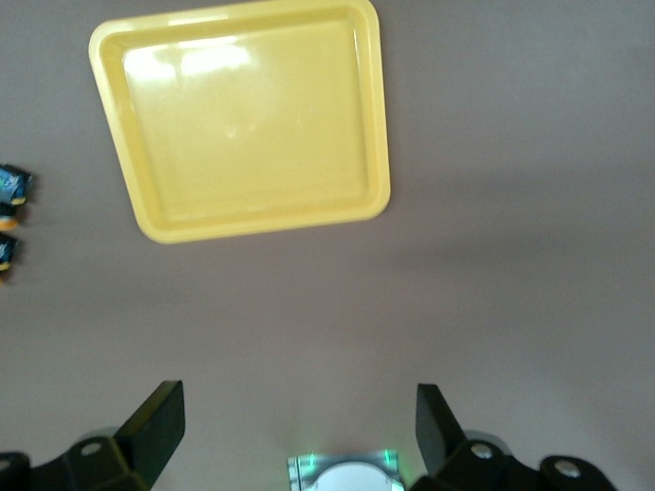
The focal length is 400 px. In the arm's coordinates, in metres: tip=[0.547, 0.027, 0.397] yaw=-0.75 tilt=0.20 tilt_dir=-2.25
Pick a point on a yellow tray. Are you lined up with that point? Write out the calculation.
Yellow tray: pixel (244, 107)
Where the gripper would land: (314, 201)
Offset right in the picture ≈ -0.086 m
Offset up in the picture ≈ 0.123 m
Picture right, in the arm's axes = (cos(yaw), sin(yaw)) = (cos(-0.75), sin(-0.75)) = (0.732, -0.682)
Picture up, in the arm's axes = (-sin(yaw), cos(yaw)) = (0.682, 0.732)
Move = offset right × picture right + offset up × picture up = -0.086 × (0.732, -0.682) + 0.123 × (0.682, 0.732) = (0.021, 0.149) m
New position = tip + move = (0.547, 0.027) + (0.021, 0.149) = (0.568, 0.176) m
Distance to move = √(0.021² + 0.149²) = 0.150 m
Lined up (within 0.02 m)? 0.150 ≥ 0.02, so no
